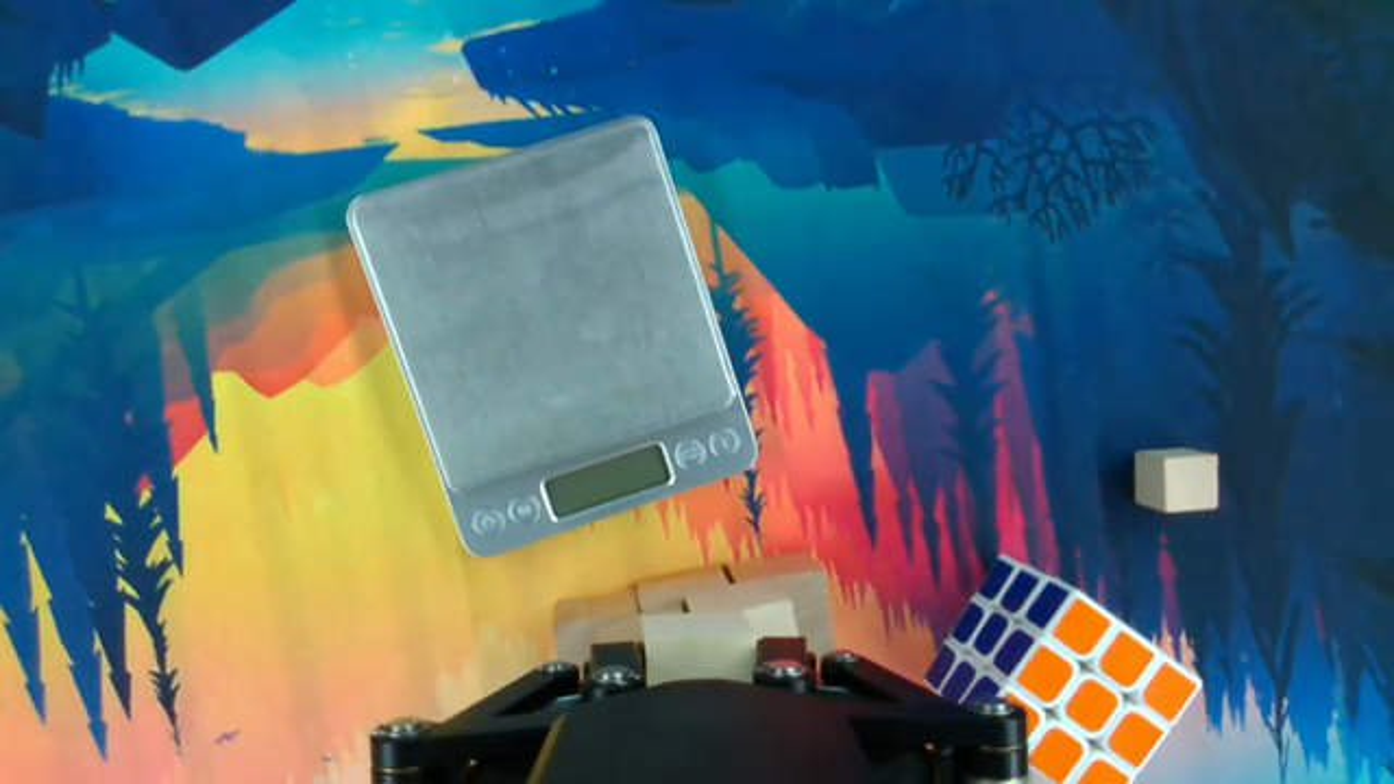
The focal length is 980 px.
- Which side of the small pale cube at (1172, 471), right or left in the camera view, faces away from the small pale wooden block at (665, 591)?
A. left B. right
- B.
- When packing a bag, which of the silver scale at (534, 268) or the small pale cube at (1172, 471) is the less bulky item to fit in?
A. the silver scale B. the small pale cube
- B.
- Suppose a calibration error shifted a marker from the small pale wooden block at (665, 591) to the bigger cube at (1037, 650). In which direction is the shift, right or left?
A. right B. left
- A.
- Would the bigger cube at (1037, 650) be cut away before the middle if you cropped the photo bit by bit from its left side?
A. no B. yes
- A.
